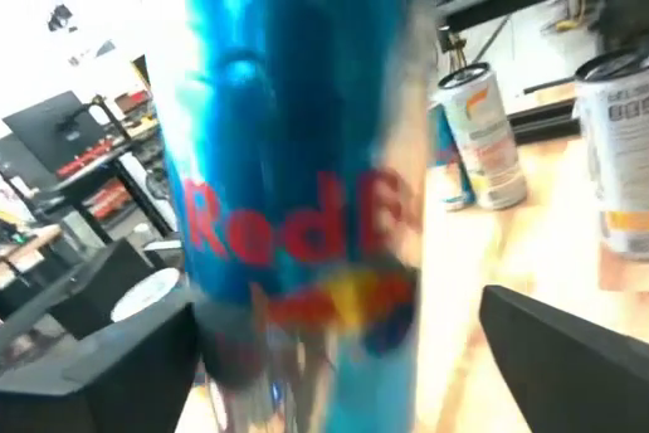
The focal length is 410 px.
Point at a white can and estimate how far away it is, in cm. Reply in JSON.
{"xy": [628, 81], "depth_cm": 25.7}
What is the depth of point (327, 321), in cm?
7.7
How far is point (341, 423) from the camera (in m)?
0.09
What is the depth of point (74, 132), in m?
3.00
